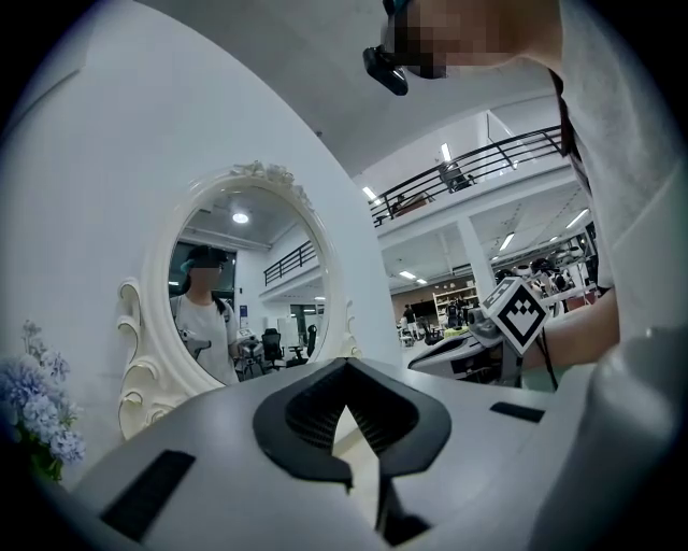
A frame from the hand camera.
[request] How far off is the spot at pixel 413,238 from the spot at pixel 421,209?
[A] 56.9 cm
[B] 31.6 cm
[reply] A
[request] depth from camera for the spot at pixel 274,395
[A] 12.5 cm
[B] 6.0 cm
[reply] B
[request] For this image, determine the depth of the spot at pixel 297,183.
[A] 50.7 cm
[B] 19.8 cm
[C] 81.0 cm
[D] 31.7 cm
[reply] A
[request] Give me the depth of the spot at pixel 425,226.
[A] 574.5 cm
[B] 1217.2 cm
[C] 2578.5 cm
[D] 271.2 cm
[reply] D
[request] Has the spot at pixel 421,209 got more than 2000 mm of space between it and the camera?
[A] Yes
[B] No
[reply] A
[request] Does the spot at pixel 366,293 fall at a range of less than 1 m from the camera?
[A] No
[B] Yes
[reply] B
